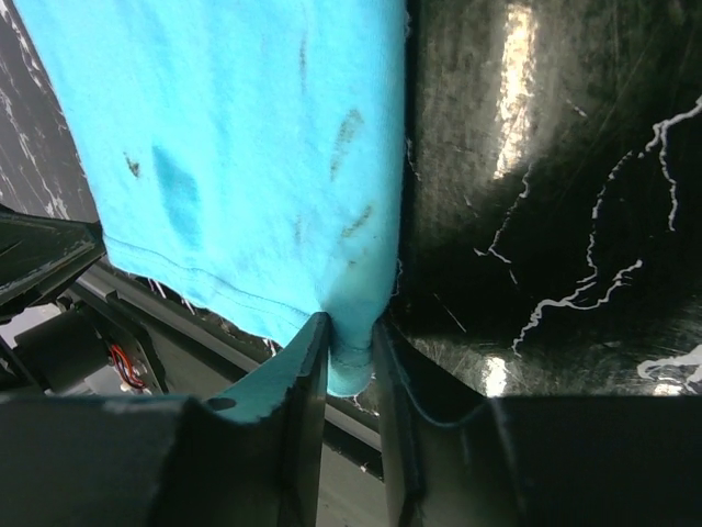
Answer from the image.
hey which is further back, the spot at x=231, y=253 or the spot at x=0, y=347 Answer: spot at x=0, y=347
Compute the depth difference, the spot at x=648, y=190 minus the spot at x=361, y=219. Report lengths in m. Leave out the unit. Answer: -0.041
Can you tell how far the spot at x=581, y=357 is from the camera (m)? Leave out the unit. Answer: 0.107
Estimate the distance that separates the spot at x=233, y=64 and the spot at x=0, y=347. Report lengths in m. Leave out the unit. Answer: 0.337
